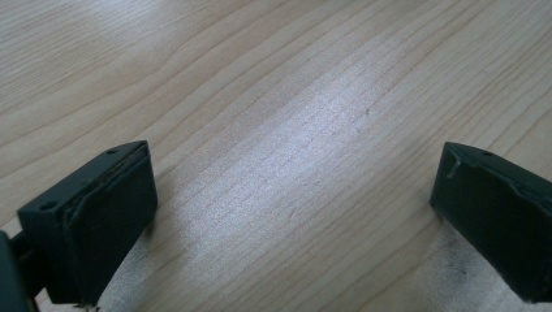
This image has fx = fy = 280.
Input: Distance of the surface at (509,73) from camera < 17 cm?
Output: Yes.
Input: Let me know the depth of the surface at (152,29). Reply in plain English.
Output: The surface at (152,29) sits 12.5 cm from the camera.
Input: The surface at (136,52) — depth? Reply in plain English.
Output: From the viewpoint of this photo, the surface at (136,52) is 12.0 cm away.
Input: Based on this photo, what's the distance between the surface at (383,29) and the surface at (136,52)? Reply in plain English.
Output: The 3D distance between the surface at (383,29) and the surface at (136,52) comes to 11.0 cm.
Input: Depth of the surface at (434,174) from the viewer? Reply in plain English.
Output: From the viewpoint of this photo, the surface at (434,174) is 10.2 cm away.
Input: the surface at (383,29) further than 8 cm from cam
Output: Yes.
